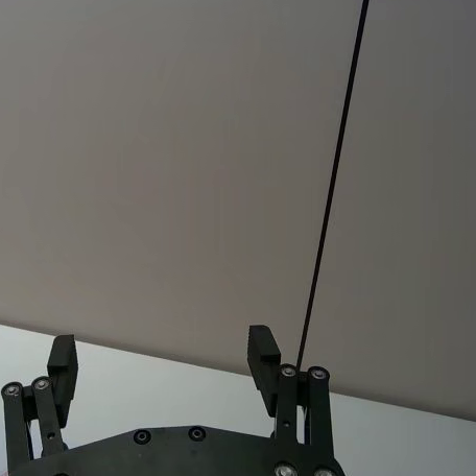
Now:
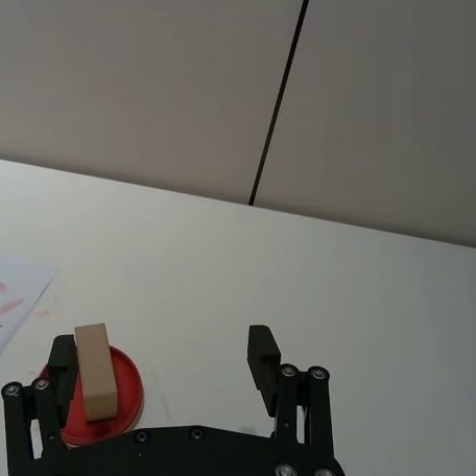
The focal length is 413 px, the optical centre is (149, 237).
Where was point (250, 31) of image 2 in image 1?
[282, 244]
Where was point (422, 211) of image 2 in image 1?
[472, 397]
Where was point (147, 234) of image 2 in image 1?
[199, 418]
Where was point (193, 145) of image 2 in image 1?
[238, 331]
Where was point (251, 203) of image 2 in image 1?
hidden
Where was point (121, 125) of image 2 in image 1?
[173, 313]
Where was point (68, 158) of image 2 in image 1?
[125, 338]
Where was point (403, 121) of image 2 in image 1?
[431, 315]
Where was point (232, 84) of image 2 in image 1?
[270, 282]
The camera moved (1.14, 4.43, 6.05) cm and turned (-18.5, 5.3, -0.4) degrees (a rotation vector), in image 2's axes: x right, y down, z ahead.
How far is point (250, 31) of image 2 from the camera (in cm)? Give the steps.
Same point in image 1: (282, 244)
Lens distortion: small
Without the rotation = (282, 244) rotated by (18.5, -5.3, 0.4) degrees = (246, 109)
Disparity in y = 109 - 31 = 78 px
Pixels from centre = 109 - 237 = -128 px
Depth = (focal length × move down - pixels from centre × move ahead) / disparity = (413 × 4.43 - (-128) × 6.05) / 78 = (1829.59 - (-774.4)) / 78 = 2603.99 / 78 = 33.4 cm
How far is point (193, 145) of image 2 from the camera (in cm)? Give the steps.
Same point in image 1: (238, 331)
Lens distortion: small
Without the rotation = (238, 331) rotated by (18.5, -5.3, 0.4) degrees = (197, 196)
Disparity in y = 196 - 145 = 51 px
Pixels from centre = 196 - 237 = -41 px
Depth = (focal length × move down - pixels from centre × move ahead) / disparity = (413 × 4.43 - (-41) × 6.05) / 51 = (1829.59 - (-248.05)) / 51 = 2077.64 / 51 = 40.7 cm
